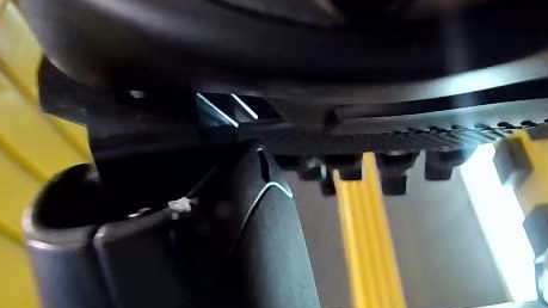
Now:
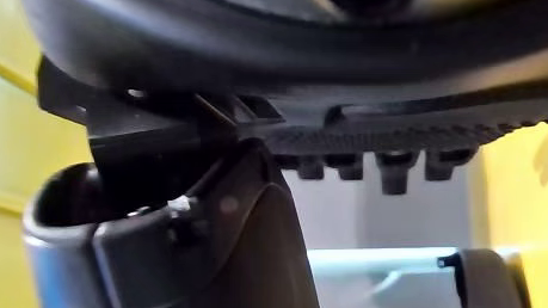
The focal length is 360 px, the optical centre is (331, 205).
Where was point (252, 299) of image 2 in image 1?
on the gripper
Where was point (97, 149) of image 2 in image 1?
on the gripper
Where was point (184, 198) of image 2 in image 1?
on the gripper
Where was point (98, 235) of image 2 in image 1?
on the gripper
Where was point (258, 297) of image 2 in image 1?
on the gripper
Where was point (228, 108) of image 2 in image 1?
on the gripper
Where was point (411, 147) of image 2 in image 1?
on the gripper
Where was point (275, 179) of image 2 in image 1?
on the gripper
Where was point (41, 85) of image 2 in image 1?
on the gripper
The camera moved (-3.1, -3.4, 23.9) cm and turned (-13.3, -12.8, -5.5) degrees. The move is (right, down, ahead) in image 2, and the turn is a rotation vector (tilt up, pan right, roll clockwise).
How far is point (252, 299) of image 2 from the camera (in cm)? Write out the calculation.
Same point in image 1: it moves with the camera, so can't triangulate
Depth: about 6.0 cm
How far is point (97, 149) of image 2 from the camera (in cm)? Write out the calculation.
Same point in image 1: it moves with the camera, so can't triangulate
Depth: about 6.4 cm
